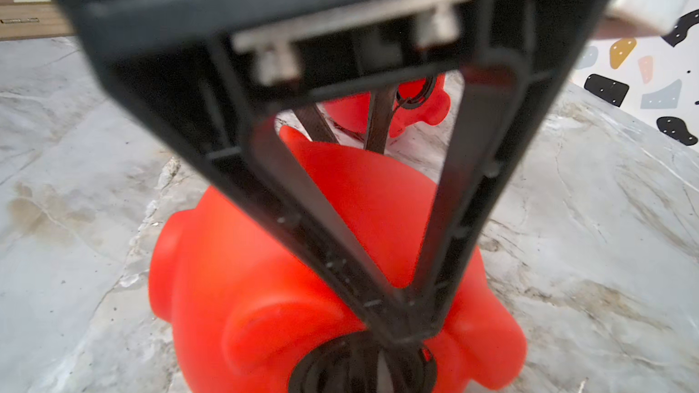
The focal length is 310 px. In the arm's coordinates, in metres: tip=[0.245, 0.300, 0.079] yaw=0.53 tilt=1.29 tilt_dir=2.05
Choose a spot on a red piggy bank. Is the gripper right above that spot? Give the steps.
Red piggy bank: at (251, 312)
Where the gripper would land: (367, 369)
Offset right in the image ≈ -0.031 m
Offset up in the image ≈ -0.005 m (measured parallel to the ground, though from here the point appears above the landing spot)
Image right, in the arm's axes = (cos(yaw), sin(yaw)) = (cos(0.53), sin(0.53)) = (0.863, 0.506)
Image up, in the arm's axes = (-sin(yaw), cos(yaw)) = (-0.506, 0.863)
Move = offset right · image right + offset up · image up = -0.031 · (0.863, 0.506) + (-0.005) · (-0.506, 0.863) = (-0.024, -0.020) m
New position = tip + move = (0.245, 0.300) + (-0.024, -0.020) = (0.221, 0.280) m
Length of the move = √((-0.024)² + (-0.020)²) = 0.031 m
Lined up (within 0.02 m)? 0.031 ≥ 0.02, so no
